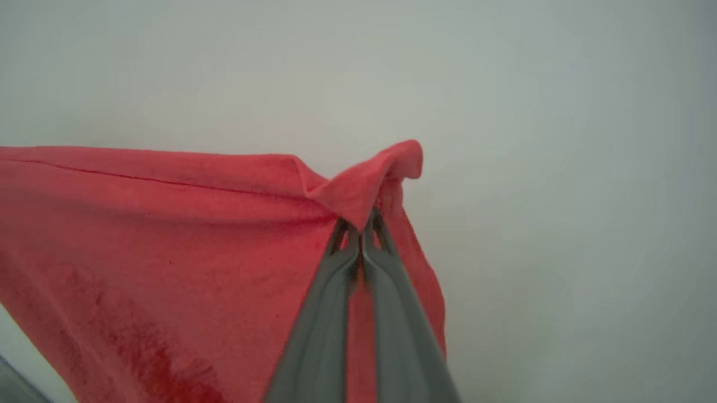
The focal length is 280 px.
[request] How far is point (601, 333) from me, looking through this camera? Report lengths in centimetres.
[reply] Roughly 28.2 centimetres
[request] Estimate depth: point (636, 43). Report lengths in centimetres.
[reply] Roughly 18.6 centimetres
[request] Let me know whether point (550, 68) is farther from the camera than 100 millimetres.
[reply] Yes
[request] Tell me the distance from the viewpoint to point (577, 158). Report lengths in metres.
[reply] Roughly 0.221 metres
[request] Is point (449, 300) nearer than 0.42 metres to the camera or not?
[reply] Yes
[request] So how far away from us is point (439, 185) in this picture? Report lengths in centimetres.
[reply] Roughly 24.9 centimetres
